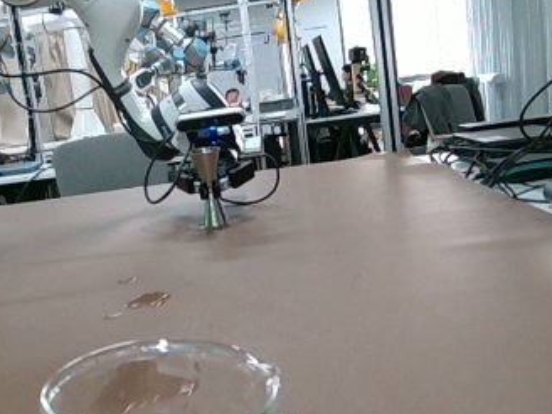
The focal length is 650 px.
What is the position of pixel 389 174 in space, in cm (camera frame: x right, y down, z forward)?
(22.8, -6.7, 135.7)

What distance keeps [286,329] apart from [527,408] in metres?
0.212

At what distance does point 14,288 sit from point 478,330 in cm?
55.4

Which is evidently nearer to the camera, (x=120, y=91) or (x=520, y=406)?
(x=520, y=406)

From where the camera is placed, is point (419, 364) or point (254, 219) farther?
point (254, 219)

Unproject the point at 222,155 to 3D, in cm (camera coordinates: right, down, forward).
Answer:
(-8.4, -8.0, 101.0)

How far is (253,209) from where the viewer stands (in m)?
1.128

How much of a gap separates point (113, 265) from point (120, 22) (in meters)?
0.471

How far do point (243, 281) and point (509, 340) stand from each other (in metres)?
0.303

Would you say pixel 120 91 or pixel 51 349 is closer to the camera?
pixel 51 349

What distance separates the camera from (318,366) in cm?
46.5

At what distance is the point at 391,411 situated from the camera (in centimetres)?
39.3

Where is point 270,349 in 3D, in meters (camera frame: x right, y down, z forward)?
(-0.005, 0.110, 0.506)

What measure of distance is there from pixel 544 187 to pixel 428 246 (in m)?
0.309

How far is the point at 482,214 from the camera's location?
88.5cm

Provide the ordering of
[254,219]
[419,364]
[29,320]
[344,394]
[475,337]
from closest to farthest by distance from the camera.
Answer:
1. [344,394]
2. [419,364]
3. [475,337]
4. [29,320]
5. [254,219]

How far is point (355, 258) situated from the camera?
2.441ft

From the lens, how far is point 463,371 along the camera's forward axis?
43.4 cm

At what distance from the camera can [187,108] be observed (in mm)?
1037

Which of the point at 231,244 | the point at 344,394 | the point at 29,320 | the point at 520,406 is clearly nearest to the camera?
the point at 520,406

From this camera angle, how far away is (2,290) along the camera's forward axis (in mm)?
780

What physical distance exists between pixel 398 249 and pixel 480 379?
0.342 m

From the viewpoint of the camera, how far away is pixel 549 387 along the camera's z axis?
1.318ft
